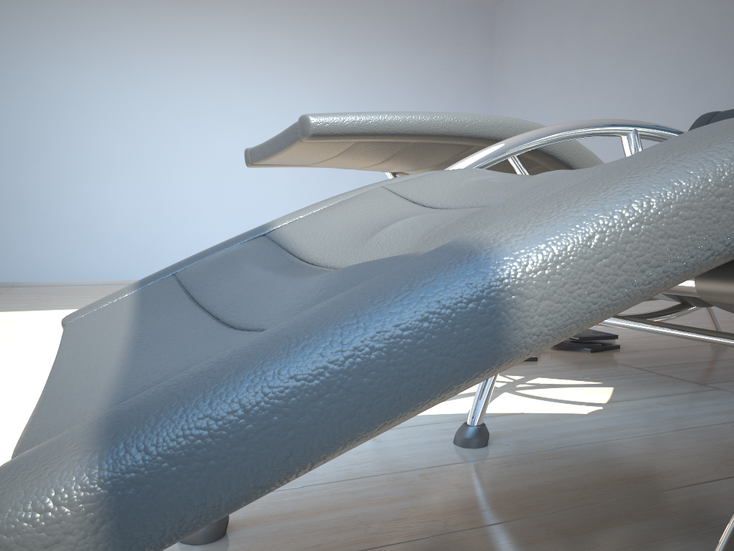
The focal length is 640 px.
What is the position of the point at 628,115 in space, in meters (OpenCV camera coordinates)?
(2.14, -1.31, 5.19)

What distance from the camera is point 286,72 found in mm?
6071

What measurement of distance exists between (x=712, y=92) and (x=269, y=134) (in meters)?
3.71

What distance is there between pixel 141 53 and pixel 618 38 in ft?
13.4

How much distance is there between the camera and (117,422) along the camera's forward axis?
0.85ft

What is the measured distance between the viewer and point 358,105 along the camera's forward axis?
20.9 feet

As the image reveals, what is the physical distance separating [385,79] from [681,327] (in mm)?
5977

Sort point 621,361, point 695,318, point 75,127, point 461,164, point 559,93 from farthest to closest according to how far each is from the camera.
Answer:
1. point 559,93
2. point 75,127
3. point 695,318
4. point 621,361
5. point 461,164

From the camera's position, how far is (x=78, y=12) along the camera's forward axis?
17.6ft

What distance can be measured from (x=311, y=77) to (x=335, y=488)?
219 inches

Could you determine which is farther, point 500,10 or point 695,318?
point 500,10

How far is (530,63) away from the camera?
6.36 meters

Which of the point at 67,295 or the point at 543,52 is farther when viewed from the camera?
the point at 543,52

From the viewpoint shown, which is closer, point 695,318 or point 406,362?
point 406,362

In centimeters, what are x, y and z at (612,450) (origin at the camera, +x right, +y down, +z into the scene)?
(51, 37, 133)

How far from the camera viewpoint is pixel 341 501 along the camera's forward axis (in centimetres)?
107

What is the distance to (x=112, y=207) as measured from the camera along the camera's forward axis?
18.2ft

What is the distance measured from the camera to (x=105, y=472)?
24cm

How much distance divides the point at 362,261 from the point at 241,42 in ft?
19.2

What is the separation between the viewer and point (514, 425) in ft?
4.93

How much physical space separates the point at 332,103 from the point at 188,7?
1.55m

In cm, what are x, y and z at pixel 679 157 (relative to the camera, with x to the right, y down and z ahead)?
(16, -6, 33)

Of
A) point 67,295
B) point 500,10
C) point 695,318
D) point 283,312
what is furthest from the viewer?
point 500,10
